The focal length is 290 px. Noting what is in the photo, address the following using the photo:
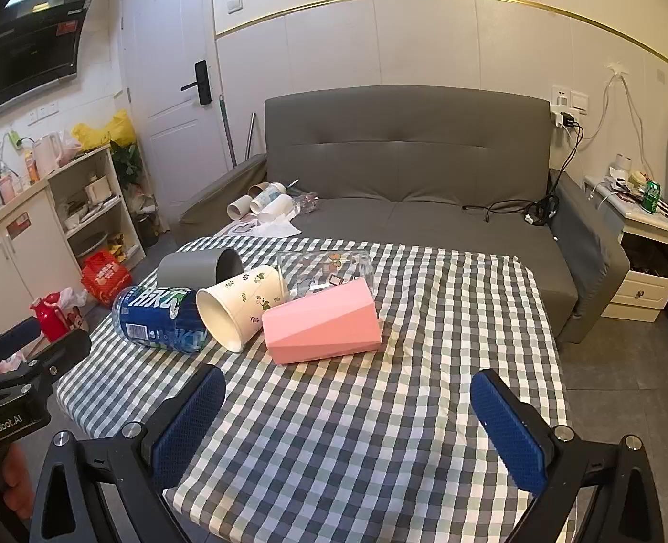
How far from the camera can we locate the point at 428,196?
3.417 ft

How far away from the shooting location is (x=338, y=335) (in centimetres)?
24.1

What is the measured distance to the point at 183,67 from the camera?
119.3 cm

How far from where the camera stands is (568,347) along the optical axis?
2.534 ft

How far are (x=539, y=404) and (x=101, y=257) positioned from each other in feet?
5.958

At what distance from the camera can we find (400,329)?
0.941 ft

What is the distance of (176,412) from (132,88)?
2255mm

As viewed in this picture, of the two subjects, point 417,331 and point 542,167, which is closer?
point 417,331

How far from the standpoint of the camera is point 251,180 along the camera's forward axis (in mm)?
1205

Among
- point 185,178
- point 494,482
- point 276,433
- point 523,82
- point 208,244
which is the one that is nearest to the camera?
point 494,482

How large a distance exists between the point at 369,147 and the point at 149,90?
1.514m

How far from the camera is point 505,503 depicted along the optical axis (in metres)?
0.130

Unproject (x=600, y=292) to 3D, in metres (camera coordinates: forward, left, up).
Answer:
(0.505, -0.659, -0.044)

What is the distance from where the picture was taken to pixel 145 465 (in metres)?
0.051

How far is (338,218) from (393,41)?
0.759 m

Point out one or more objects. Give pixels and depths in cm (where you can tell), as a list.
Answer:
- checked table [374,440]: 19.5 cm
- grey cup [199,268]: 30.9 cm
- white paper cup [240,304]: 26.4 cm
- blue-labelled bottle [159,318]: 25.3 cm
- pink faceted cup [323,323]: 23.8 cm
- bedside table [651,249]

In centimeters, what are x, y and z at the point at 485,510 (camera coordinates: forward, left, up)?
(13.0, -10.1, -16.2)
